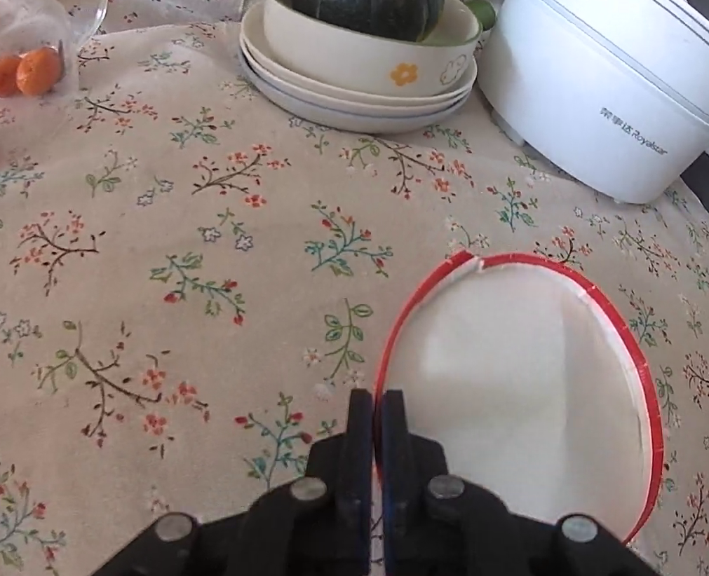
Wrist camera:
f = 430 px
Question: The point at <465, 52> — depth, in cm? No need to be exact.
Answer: 24 cm.

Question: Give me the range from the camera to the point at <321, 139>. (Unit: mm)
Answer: 261 mm.

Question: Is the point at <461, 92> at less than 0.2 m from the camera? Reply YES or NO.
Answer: NO.

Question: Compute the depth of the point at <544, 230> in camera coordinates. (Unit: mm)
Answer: 271 mm.

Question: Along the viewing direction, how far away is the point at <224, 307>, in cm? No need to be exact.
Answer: 19 cm.

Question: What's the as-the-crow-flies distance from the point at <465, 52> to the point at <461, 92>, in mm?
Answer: 29 mm.

